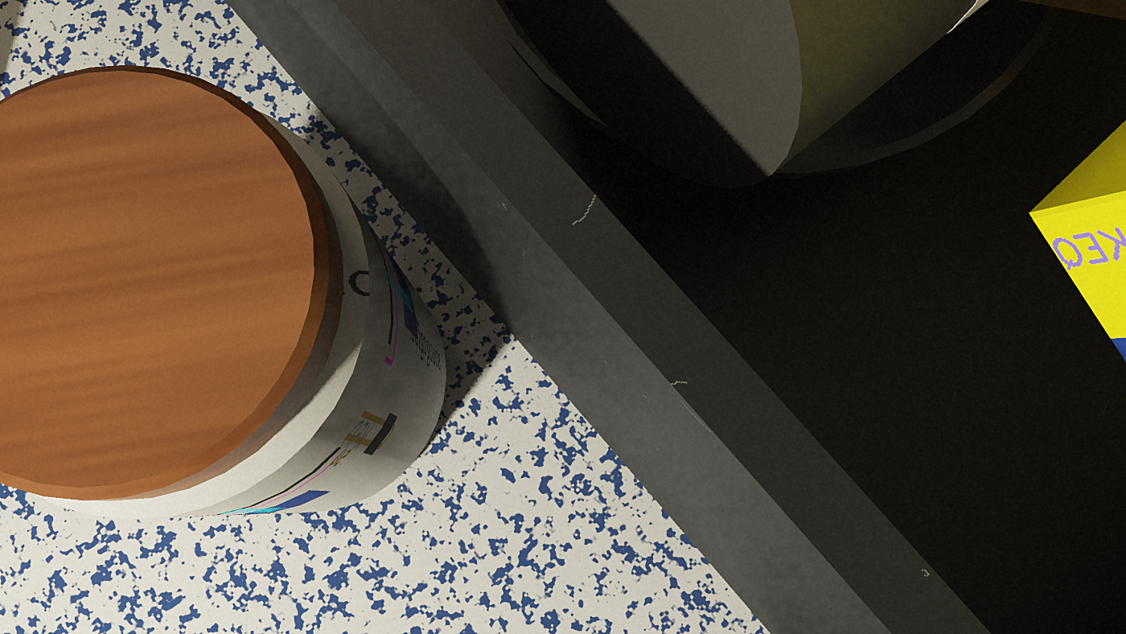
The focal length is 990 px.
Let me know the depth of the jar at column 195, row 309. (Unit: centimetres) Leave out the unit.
16.1
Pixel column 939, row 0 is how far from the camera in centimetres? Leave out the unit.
13.9
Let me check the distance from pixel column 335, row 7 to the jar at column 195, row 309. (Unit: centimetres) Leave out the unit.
5.4
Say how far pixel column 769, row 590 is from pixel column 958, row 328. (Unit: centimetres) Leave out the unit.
13.2
